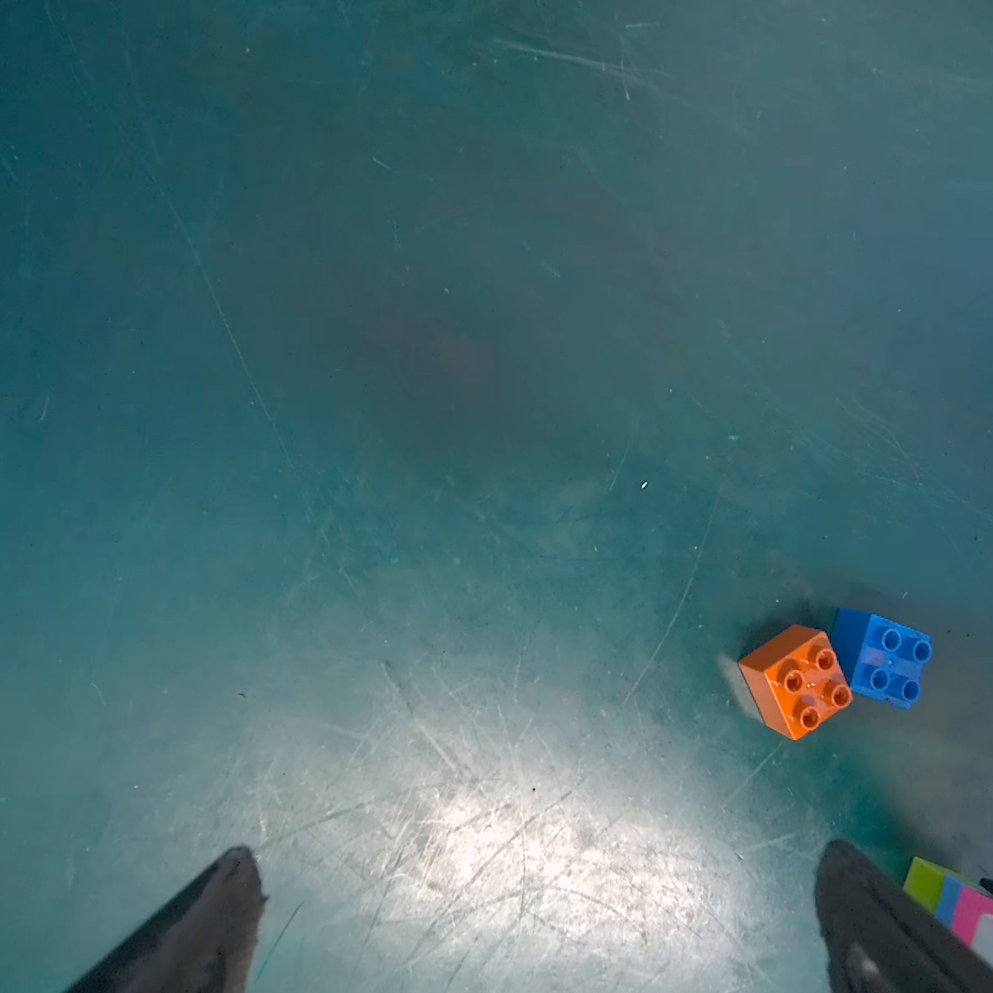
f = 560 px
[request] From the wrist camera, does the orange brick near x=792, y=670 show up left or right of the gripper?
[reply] Right
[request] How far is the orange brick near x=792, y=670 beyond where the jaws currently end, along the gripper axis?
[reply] 109 millimetres
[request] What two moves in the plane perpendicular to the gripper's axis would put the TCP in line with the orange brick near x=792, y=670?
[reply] 100 millimetres right, 59 millimetres down
